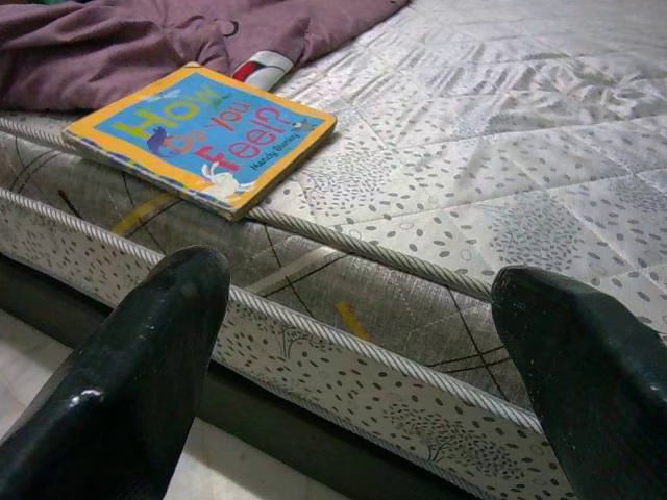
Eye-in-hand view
In the comparison between point (250, 398) and point (128, 115), the closer to the camera is point (128, 115).
Between point (312, 39) and point (265, 323), the one closer to the camera is point (265, 323).
From where the picture was taken, point (478, 110) is about 48 cm away.
The distance between the lens and point (322, 407) is 41 cm.
From the lens, point (344, 154) is about 40 cm away.
The straight-line distance between point (344, 154) and point (312, 39) is 26 cm.
